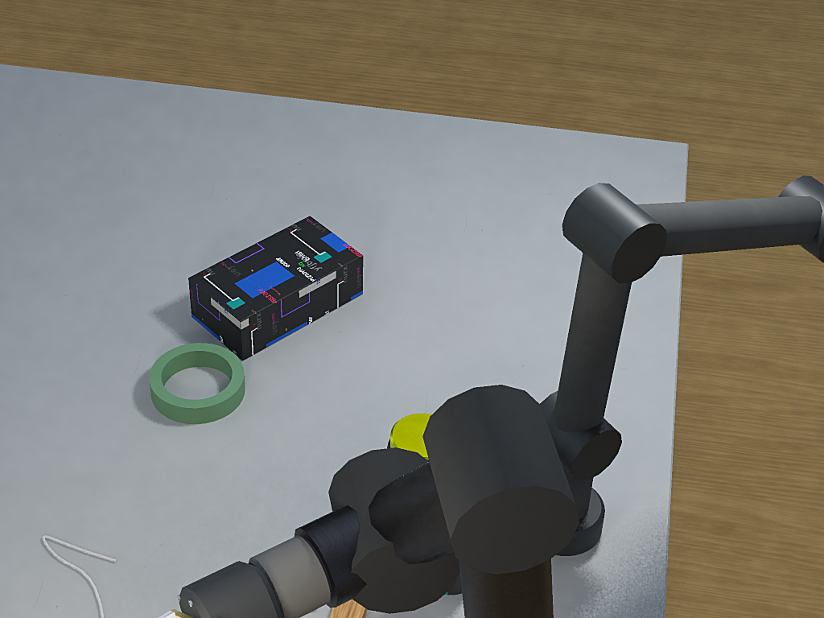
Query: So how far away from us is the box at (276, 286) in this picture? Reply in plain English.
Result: The photo places the box at (276, 286) at a depth of 1.7 m.
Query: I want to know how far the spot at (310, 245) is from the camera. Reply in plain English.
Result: The distance from the camera to the spot at (310, 245) is 1.8 m.
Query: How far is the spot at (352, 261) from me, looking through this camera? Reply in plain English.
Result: Seen from the camera, the spot at (352, 261) lies at a depth of 1.8 m.
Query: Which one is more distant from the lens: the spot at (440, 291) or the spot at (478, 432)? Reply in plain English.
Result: As for the spot at (440, 291) and the spot at (478, 432), the farther away is the spot at (440, 291).
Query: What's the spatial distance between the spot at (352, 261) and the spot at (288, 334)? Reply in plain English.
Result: The real-world distance between the spot at (352, 261) and the spot at (288, 334) is approximately 0.1 m.
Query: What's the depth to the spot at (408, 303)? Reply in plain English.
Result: The range from the camera to the spot at (408, 303) is 1.8 m.
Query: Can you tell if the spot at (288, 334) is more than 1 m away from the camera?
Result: Yep.
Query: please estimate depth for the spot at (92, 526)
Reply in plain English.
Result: Looking through the camera, the spot at (92, 526) is about 1.5 m away.
